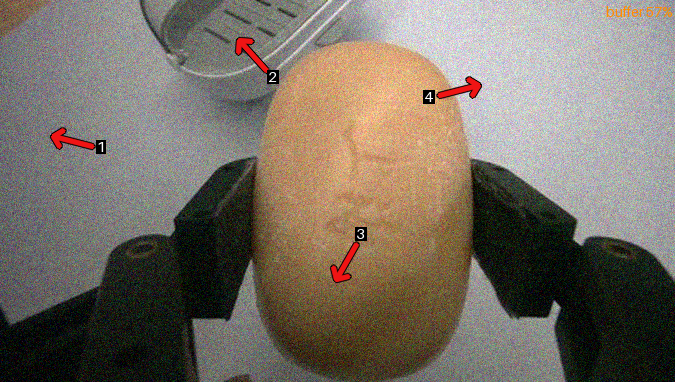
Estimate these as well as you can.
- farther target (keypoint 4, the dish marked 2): Keypoint 4
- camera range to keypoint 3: 72 mm
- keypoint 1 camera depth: 214 mm
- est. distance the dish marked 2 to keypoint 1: 137 mm
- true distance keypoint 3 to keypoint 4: 194 mm
